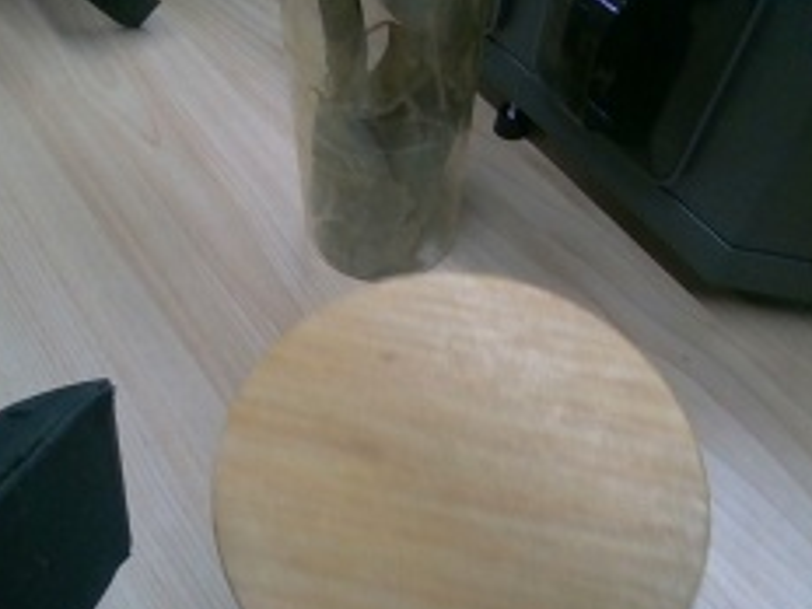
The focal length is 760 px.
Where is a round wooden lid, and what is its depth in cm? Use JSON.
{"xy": [463, 491], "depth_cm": 10.0}
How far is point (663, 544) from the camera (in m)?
0.10
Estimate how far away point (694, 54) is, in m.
0.25
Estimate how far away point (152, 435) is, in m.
0.27
